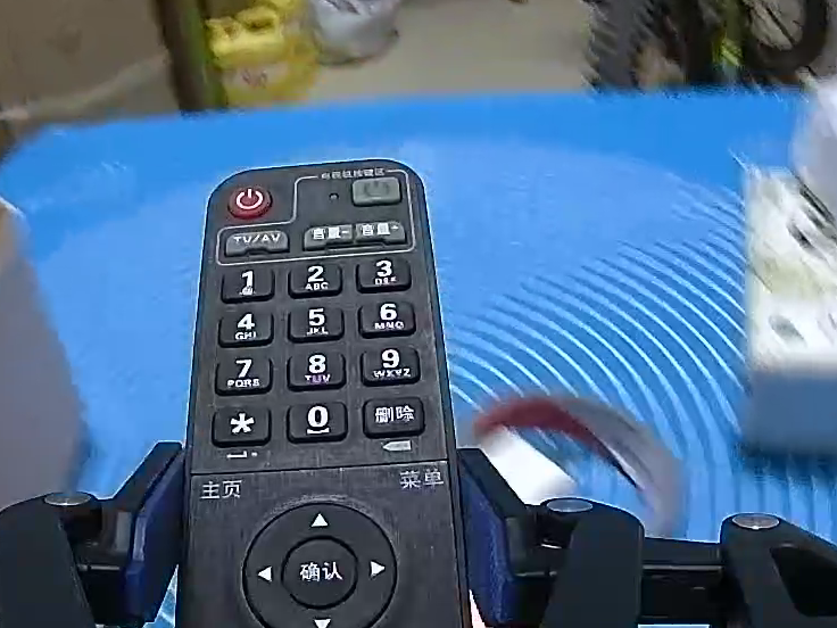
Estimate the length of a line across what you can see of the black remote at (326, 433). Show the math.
True span ≈ 3.8 cm
Edges: (187, 438), (453, 430)
Span in the image = √((453 - 187)² + (438 - 430)²) = 266 px
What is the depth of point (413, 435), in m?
0.118
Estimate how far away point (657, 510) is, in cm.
28.5
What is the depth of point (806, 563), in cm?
7.8
